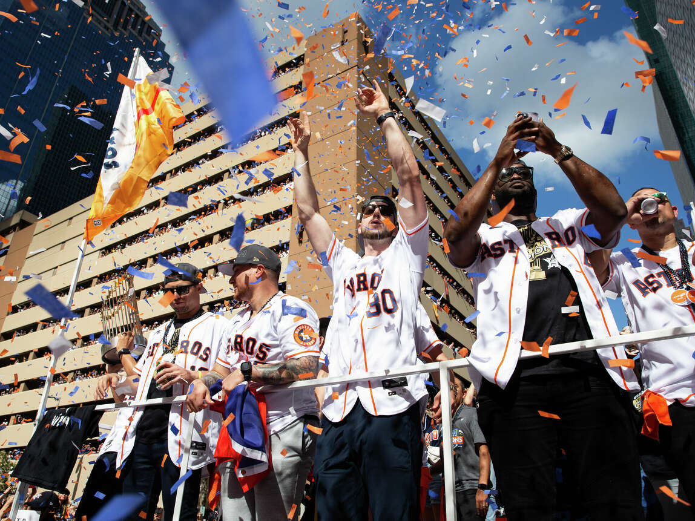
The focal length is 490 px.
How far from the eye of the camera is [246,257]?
136 inches

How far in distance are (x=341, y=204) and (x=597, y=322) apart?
21.7 m

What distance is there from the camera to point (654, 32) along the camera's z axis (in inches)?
2817

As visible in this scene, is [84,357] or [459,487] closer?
[459,487]

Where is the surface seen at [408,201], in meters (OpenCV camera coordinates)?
(0.32, -0.30, 2.49)

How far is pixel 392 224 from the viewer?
2.89 metres

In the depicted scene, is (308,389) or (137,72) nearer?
(308,389)

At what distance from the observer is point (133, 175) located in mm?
7370

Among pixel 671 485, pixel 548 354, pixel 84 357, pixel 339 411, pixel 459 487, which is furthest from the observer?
pixel 84 357

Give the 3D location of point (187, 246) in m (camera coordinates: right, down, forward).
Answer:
(-11.46, -1.00, 34.99)

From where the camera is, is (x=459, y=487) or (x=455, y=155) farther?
(x=455, y=155)

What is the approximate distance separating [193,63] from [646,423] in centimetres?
1553

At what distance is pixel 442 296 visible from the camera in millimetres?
34324

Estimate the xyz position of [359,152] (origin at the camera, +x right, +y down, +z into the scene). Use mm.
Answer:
(632, -5439, 24541)

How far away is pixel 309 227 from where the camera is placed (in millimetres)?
2974

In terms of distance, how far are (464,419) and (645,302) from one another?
2.59 metres

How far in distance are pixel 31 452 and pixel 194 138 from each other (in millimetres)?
37664

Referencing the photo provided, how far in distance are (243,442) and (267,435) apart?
0.62ft

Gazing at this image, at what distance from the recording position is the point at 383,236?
9.23 feet

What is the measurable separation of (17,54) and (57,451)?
177 ft

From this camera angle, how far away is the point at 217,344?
3765 millimetres

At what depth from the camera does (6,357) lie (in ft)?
148

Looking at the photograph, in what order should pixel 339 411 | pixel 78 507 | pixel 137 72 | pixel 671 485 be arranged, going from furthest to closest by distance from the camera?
1. pixel 137 72
2. pixel 78 507
3. pixel 671 485
4. pixel 339 411
